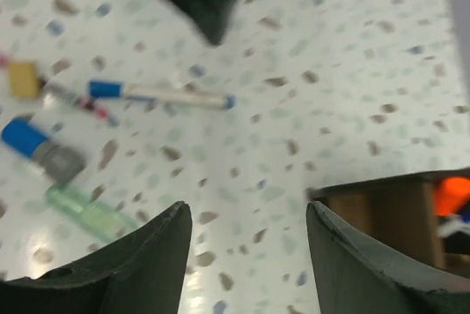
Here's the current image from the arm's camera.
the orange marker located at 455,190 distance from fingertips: 20 centimetres
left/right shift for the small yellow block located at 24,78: 20 centimetres to the left
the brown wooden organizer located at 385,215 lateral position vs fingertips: 13 centimetres to the right
